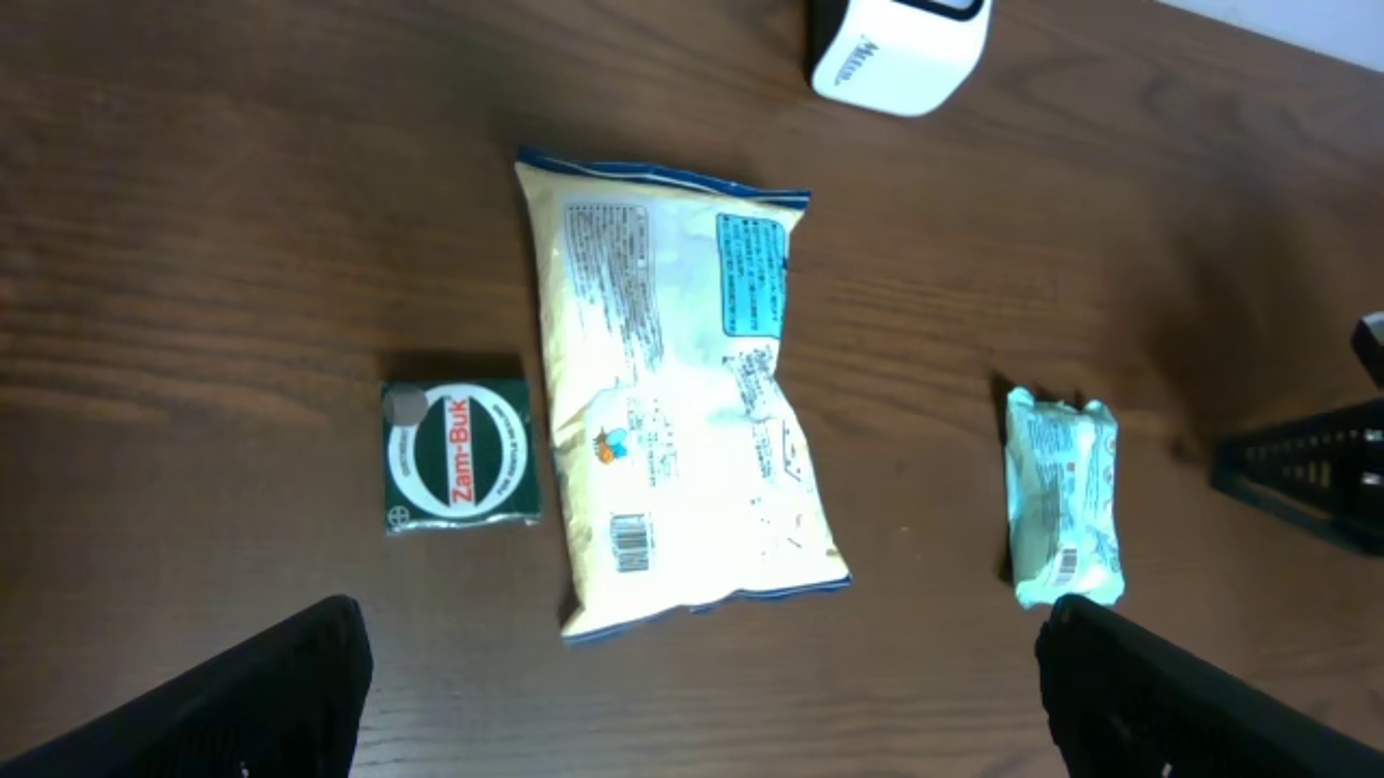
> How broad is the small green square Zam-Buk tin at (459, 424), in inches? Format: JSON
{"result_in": 2.3}
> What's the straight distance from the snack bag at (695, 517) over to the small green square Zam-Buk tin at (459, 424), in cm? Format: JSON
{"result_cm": 10.8}
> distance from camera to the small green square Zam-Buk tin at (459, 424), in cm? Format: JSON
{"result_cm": 29.5}
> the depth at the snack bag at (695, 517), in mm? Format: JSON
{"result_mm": 305}
